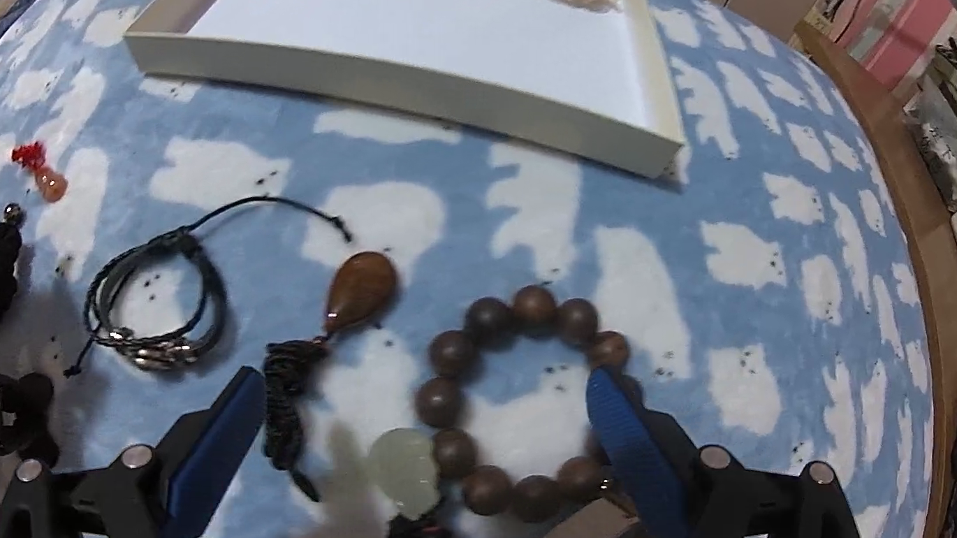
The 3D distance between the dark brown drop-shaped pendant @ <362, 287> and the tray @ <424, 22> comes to 19 centimetres.
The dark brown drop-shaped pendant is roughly 3 centimetres across.
